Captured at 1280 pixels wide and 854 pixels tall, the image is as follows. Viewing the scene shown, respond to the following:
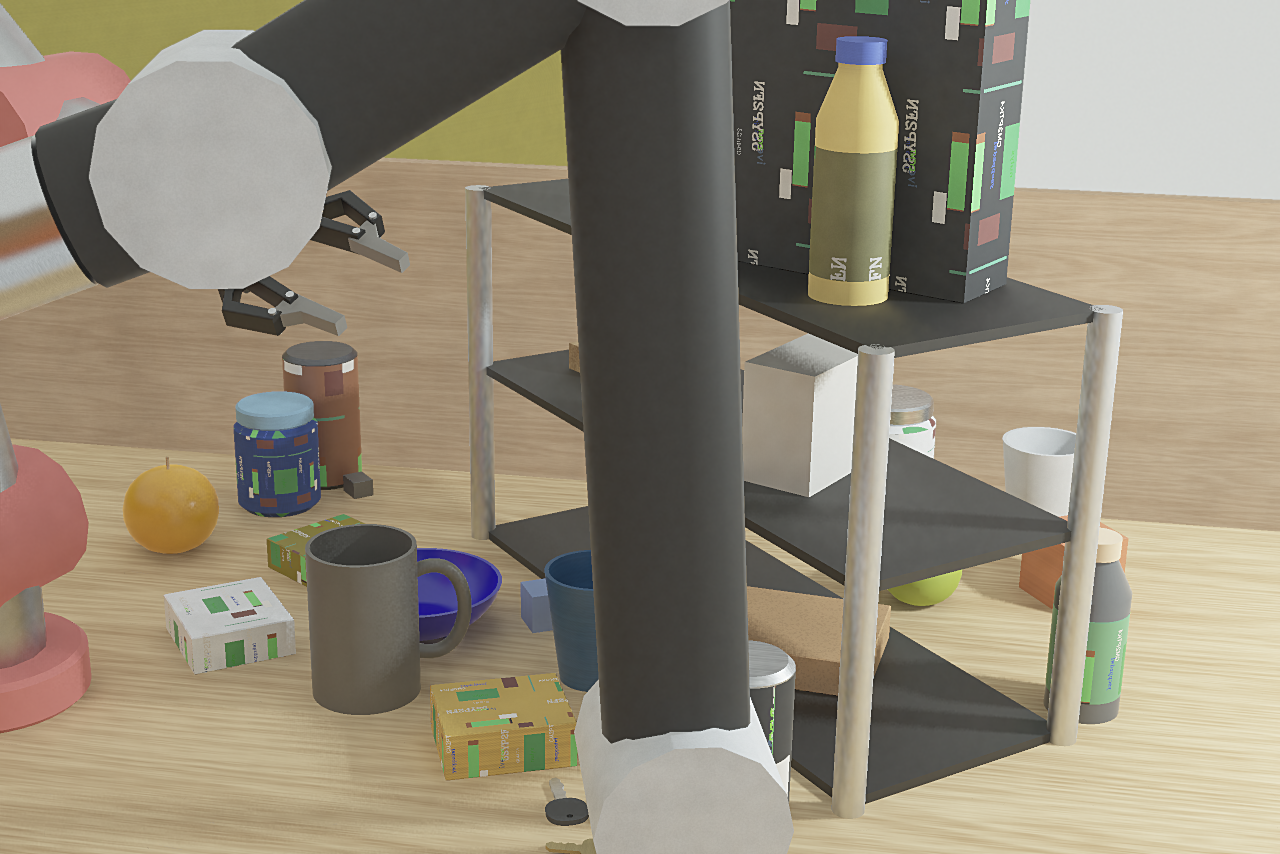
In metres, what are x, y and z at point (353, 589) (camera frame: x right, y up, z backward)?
(-0.189, -0.107, -1.169)

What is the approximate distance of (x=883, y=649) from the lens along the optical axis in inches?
50.53

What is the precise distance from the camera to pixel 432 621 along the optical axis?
126.9 centimetres

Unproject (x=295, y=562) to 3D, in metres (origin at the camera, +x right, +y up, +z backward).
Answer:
(-0.271, -0.106, -1.396)

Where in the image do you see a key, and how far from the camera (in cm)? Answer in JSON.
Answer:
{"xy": [572, 847], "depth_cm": 104.7}

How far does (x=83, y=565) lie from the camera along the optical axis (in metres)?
1.427

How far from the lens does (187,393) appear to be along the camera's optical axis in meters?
1.964

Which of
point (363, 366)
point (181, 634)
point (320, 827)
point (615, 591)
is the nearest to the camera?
point (615, 591)

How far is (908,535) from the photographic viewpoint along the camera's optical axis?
111.8 cm

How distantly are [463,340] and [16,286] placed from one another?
112.5cm

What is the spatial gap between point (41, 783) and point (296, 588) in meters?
0.314

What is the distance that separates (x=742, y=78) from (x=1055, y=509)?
0.527 m

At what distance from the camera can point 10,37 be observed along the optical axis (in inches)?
42.24

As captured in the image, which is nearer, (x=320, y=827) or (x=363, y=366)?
(x=320, y=827)

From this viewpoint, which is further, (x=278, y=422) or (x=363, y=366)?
(x=363, y=366)

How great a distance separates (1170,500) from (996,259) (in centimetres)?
79.4

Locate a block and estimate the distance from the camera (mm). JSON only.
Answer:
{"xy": [799, 415], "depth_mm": 1164}

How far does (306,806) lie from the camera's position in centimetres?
109.0

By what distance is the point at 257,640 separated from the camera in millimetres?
1266
